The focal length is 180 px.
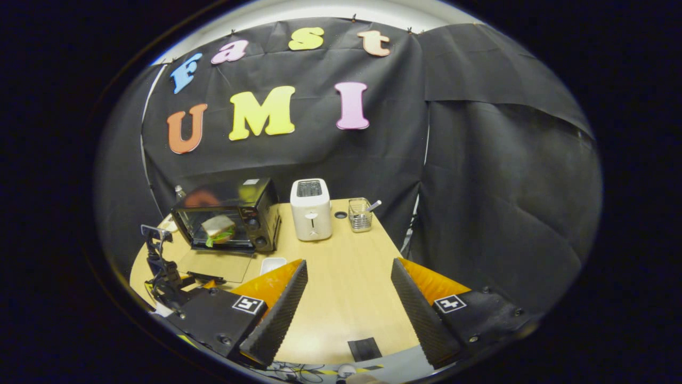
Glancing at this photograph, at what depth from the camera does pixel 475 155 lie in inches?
21.74

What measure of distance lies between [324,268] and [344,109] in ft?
2.495

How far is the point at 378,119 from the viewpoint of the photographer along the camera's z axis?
781mm

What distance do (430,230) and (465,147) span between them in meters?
0.573

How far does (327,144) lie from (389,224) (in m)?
0.657

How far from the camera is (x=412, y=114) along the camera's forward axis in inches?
31.29

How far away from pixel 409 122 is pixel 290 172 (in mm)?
700

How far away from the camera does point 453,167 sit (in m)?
0.701

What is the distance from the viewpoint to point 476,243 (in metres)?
0.568

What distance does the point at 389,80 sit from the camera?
0.699m

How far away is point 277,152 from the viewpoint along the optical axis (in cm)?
75.3

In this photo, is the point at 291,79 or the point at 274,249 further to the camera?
the point at 291,79

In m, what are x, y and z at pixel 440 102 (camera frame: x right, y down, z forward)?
(0.517, -0.560, 0.670)

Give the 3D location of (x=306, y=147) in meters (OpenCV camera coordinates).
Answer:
(-0.173, -0.259, 0.769)

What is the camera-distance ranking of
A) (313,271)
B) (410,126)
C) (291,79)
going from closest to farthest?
(313,271) → (291,79) → (410,126)

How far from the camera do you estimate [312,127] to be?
74.0cm

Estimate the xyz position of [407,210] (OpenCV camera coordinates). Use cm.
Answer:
(40.9, 10.4, 102.9)

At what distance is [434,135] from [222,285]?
1.163 m

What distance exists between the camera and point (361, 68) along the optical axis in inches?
25.74

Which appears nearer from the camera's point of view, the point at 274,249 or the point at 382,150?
the point at 274,249

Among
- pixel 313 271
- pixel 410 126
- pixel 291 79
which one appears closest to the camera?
pixel 313 271

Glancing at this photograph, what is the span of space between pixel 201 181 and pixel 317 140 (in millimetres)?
685

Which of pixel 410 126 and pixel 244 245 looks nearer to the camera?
pixel 244 245
